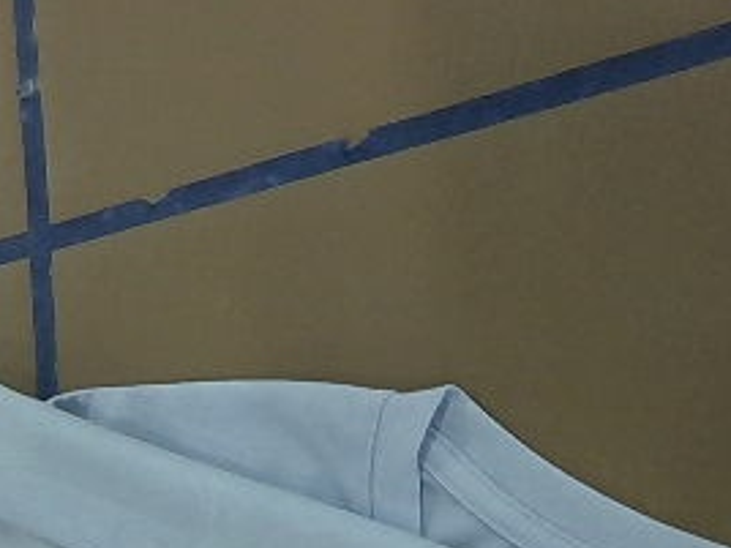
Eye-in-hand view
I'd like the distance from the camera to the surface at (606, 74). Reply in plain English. It's about 37.6 cm away.
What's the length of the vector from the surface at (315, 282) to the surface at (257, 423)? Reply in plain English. 4.9 cm or so.
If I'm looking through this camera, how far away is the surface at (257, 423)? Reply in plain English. About 40.3 cm from the camera.
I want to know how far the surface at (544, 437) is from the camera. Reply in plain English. That's 36.2 cm.
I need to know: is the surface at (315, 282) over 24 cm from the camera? yes
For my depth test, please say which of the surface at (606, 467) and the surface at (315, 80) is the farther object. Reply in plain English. The surface at (315, 80), by depth.
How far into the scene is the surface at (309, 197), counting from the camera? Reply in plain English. 41.3 cm, roughly.
